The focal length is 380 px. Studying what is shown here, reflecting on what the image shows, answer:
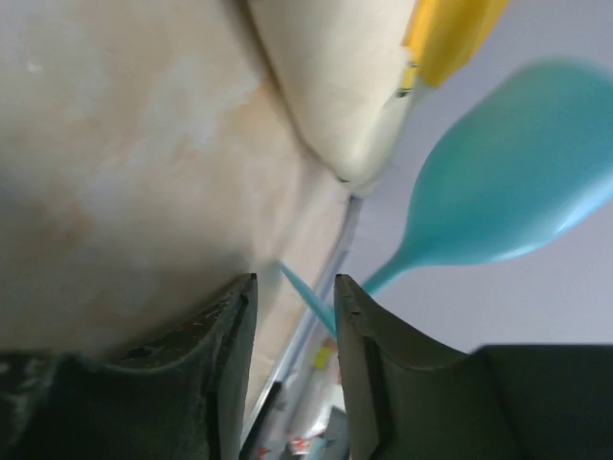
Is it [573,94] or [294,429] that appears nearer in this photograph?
[573,94]

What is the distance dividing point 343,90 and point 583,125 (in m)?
0.067

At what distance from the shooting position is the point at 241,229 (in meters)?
0.126

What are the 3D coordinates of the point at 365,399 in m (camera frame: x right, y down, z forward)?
(0.013, 0.038, 0.085)

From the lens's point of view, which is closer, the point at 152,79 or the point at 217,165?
the point at 152,79

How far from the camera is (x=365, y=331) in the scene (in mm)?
91

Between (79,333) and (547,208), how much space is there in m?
0.123

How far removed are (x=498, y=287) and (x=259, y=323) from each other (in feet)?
1.143

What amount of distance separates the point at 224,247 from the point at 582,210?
0.108 meters

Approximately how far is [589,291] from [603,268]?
0.131 ft

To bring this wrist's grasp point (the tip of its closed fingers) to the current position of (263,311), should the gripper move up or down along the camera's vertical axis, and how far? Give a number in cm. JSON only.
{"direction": "down", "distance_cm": 2.2}

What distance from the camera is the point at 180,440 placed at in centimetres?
6.1

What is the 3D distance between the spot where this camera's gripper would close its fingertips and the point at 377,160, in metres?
0.071

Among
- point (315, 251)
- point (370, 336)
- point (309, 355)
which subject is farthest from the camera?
point (309, 355)

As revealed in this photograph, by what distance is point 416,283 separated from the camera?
0.505 m

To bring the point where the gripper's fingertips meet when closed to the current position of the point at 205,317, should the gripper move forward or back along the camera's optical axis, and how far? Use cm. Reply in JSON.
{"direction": "back", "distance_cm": 5.0}

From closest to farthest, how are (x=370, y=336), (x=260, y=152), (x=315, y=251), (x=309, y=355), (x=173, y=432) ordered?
1. (x=173, y=432)
2. (x=370, y=336)
3. (x=260, y=152)
4. (x=315, y=251)
5. (x=309, y=355)

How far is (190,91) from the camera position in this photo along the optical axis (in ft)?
0.238

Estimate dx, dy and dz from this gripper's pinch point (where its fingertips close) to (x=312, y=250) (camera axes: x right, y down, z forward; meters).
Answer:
(0.008, -0.008, 0.125)

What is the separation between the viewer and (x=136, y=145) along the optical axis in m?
0.064

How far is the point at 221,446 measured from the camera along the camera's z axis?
0.268 feet

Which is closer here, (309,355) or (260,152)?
(260,152)

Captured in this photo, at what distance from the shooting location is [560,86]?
106mm

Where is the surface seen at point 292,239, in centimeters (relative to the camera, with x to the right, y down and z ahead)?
(-0.7, 0.3, 20.1)

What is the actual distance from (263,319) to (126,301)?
0.137m

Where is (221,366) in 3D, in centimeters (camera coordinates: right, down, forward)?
(-1.9, 2.9, 8.2)

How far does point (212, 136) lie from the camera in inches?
3.39
